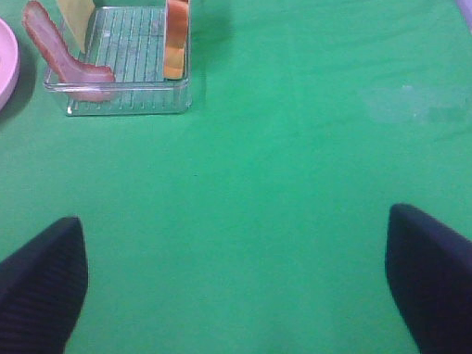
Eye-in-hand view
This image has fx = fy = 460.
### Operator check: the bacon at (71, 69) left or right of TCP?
Left!

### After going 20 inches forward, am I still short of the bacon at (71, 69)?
No

